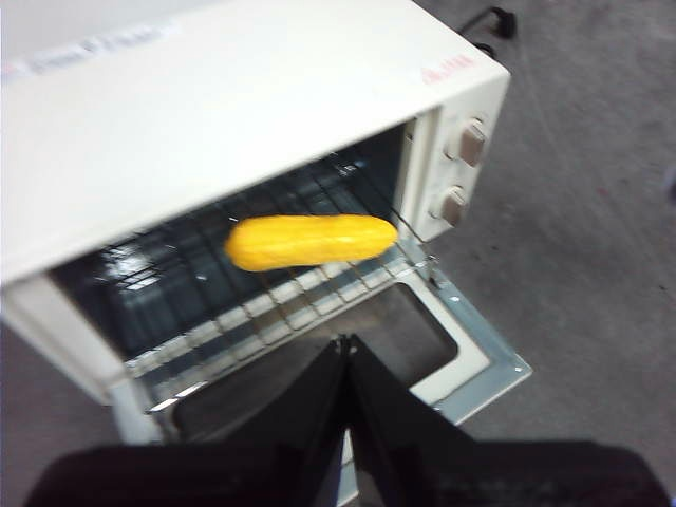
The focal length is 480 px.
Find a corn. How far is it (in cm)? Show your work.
Pixel: (261, 243)
Edges: (224, 248), (395, 229)
Size in pixels = sqrt((395 - 224)^2 + (248 - 229)^2) = 172 px
Real size ≈ 13.4 cm
Distance from the camera = focal length * real size / size in pixels = 480 * 13.4 / 172 = 37.4 cm
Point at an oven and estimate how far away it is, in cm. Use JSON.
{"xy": [130, 182], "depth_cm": 27.8}
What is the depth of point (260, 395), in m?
0.41
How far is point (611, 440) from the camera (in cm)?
38.7
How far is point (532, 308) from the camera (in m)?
0.46
